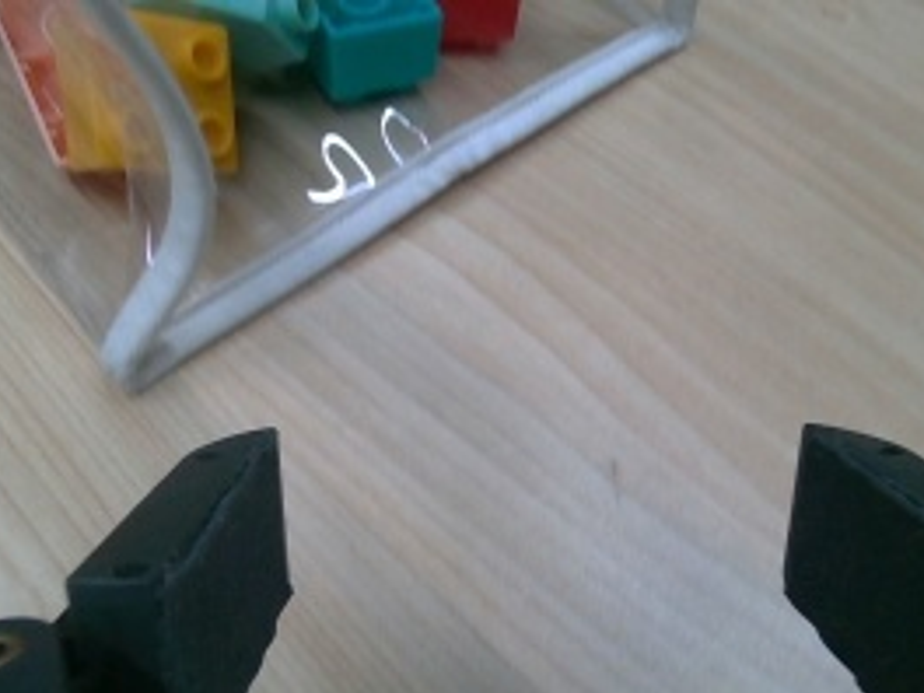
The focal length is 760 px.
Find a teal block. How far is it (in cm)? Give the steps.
Pixel: (376, 40)
Edge pixels: (313, 52), (435, 52)
Size in the image = 435 - 313 = 122 px
Actual size ~ 3.3 cm
Depth = focal length * actual size / size in the image = 760 * 3.3 / 122 = 20.6 cm
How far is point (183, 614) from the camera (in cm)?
6.6
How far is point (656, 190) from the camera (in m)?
0.21
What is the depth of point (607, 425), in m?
0.17
